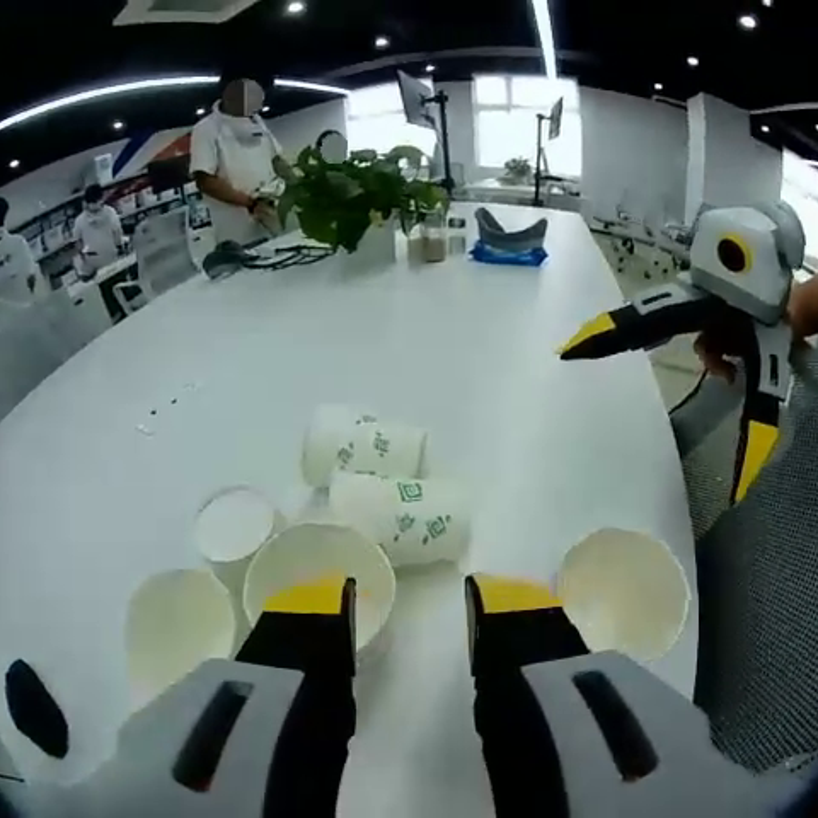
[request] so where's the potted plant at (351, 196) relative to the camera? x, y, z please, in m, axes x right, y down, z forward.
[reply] (-0.107, -0.415, 0.620)
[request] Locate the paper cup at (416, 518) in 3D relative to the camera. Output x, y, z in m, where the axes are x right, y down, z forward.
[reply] (0.006, 0.064, 0.202)
